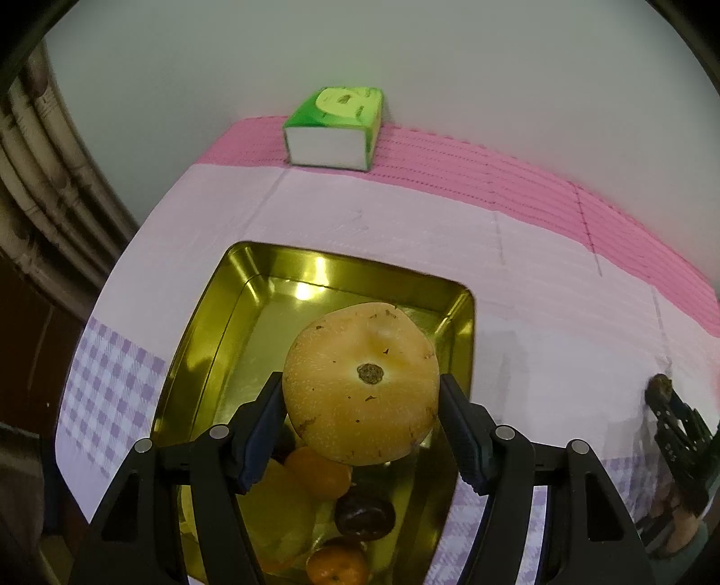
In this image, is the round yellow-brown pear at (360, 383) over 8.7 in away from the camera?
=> No
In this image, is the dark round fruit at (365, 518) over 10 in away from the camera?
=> No
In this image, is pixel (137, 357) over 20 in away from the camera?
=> No
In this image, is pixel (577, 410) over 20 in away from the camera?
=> No
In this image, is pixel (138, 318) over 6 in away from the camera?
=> Yes
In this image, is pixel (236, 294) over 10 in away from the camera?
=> No
